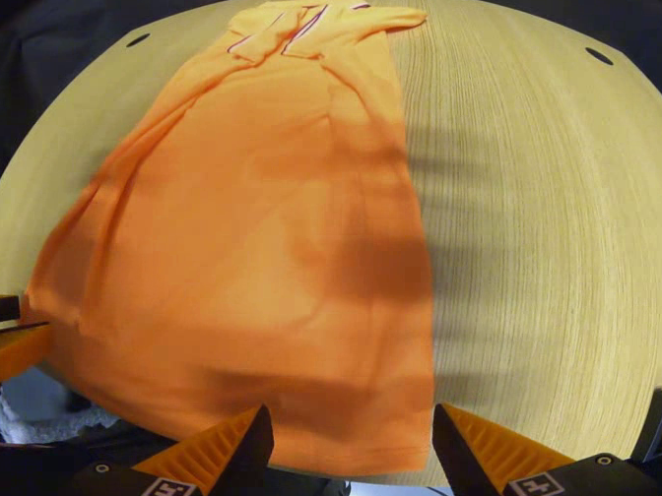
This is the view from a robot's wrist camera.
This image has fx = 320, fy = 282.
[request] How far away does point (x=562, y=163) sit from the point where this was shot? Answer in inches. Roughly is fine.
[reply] 7 inches.
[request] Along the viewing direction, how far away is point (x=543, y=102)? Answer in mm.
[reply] 204 millimetres.
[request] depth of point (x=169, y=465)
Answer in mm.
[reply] 76 millimetres.
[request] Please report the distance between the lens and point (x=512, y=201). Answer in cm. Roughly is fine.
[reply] 17 centimetres.
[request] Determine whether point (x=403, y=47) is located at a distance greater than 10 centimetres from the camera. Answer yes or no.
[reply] Yes.
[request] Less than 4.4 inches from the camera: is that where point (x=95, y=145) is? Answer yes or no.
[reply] No.
